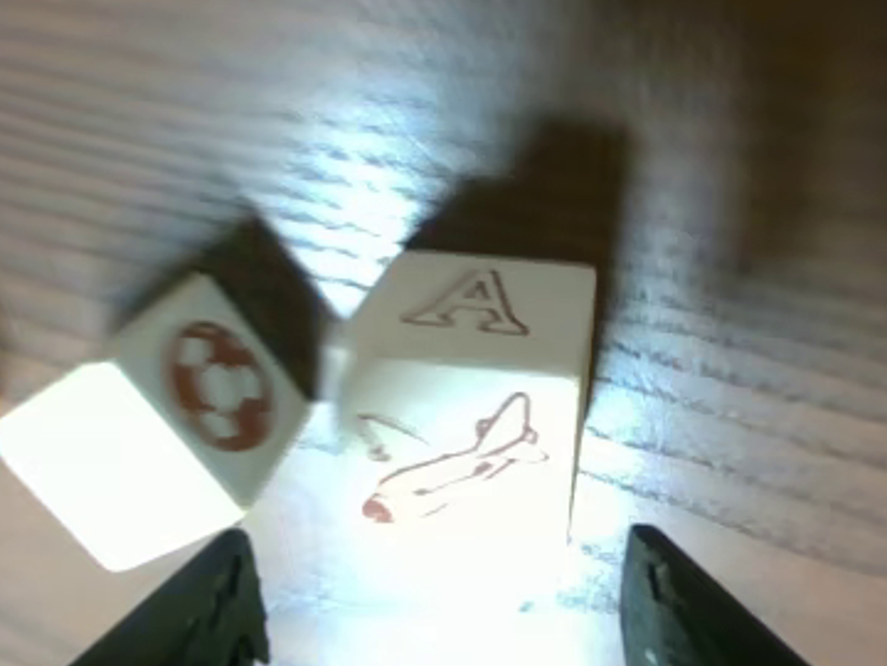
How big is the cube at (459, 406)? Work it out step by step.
Physical span ≈ 4.2 cm
Edges: (445, 561), (474, 256)
Span in the image = sqrt((474 - 445)^2 + (561 - 256)^2) = 306 px
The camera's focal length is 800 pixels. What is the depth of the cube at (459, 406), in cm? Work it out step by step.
Distance from the camera = focal length * physical span / span in the image = 800 * 4.2 / 306 = 11.0 cm
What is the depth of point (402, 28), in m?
0.107
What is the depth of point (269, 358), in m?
0.134
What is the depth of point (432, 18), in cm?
10.6
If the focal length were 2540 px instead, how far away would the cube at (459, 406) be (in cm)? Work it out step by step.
Distance from the camera = focal length * physical span / span in the image = 2540 * 4.2 / 306 = 34.9 cm
